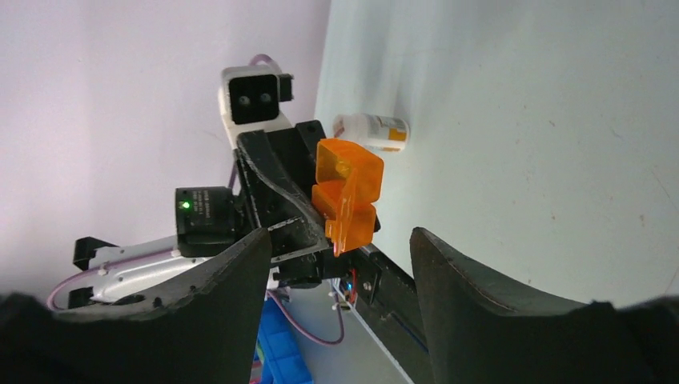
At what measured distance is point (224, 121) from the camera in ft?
0.941

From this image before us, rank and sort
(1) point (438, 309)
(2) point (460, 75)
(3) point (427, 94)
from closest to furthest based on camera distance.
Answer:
1. (1) point (438, 309)
2. (2) point (460, 75)
3. (3) point (427, 94)

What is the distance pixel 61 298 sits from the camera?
16.15 inches

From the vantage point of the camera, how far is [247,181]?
0.255m

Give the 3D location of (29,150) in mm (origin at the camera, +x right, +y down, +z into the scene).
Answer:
(-573, -78, 623)

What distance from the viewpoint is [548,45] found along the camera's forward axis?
32.4 centimetres

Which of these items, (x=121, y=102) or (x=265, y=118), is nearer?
(x=265, y=118)

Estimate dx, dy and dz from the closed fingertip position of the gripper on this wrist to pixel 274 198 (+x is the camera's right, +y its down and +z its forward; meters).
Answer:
(-0.049, -0.014, 0.100)

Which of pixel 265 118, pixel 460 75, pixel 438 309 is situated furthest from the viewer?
pixel 460 75

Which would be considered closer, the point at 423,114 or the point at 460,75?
the point at 460,75

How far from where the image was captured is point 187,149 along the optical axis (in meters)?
0.741

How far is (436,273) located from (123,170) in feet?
2.520

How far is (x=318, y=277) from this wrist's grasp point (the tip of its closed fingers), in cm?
43.3

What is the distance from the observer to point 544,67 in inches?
12.92

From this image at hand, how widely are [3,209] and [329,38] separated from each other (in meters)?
0.710

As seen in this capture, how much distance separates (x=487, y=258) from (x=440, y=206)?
90 millimetres

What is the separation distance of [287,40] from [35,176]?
55.8 centimetres

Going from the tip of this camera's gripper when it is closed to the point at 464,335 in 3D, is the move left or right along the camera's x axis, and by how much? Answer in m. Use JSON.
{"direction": "right", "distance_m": 0.029}

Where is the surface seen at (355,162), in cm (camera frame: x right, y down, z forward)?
(0.6, -1.6, 17.3)

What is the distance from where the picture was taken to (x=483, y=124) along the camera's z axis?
1.279ft

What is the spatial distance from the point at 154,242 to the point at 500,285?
1.412ft

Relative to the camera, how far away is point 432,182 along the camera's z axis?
0.459 m

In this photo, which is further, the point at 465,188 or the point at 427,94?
the point at 427,94

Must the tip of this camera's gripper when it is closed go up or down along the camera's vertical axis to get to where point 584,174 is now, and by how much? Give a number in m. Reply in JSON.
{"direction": "up", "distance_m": 0.034}

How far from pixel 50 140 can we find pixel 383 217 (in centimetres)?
62.7

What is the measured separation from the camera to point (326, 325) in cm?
72.5

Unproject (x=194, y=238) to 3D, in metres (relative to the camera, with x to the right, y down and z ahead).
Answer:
(-0.137, 0.041, 0.318)
